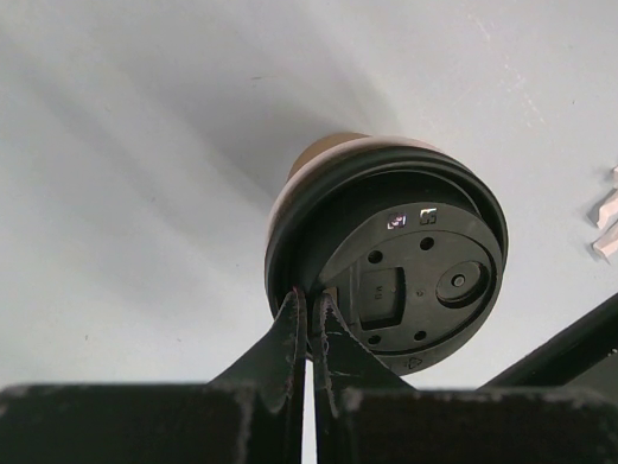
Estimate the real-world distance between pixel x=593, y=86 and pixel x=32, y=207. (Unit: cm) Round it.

~31 centimetres

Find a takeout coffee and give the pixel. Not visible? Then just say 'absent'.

x=389, y=262

